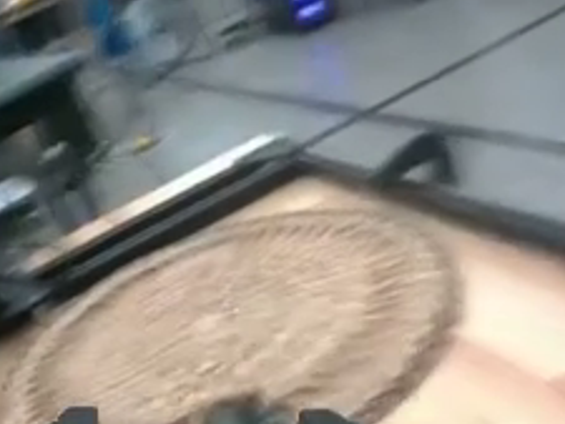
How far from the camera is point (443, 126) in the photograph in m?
3.229

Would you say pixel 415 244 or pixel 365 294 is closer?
pixel 365 294

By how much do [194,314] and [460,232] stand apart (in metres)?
0.216

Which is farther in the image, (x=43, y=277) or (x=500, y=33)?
(x=500, y=33)

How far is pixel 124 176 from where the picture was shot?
12.294 feet

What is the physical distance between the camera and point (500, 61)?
3.655 metres

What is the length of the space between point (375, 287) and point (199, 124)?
12.021 ft

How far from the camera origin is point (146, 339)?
0.654m

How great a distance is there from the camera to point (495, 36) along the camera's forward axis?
3933mm

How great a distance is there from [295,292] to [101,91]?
4.677 metres

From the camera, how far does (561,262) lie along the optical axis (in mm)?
590

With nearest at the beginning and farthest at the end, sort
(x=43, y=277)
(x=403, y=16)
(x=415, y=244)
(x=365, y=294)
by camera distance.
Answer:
1. (x=365, y=294)
2. (x=415, y=244)
3. (x=43, y=277)
4. (x=403, y=16)

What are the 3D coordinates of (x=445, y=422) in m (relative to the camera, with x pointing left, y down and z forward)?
(-0.090, 0.119, 0.475)

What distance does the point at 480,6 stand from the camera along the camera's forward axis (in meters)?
4.441

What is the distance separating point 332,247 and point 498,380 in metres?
0.231

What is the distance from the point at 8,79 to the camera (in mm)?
1245

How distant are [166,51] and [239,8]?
536 mm

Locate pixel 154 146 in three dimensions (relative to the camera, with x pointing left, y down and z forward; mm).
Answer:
(656, -329, 4139)

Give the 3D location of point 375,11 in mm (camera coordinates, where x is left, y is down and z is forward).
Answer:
(-507, -1164, 5124)

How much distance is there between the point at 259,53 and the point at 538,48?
6.433 ft

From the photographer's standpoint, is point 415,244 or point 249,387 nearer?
point 249,387

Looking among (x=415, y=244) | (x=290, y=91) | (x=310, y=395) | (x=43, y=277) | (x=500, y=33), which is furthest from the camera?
(x=290, y=91)

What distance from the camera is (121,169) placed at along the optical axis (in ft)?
12.704
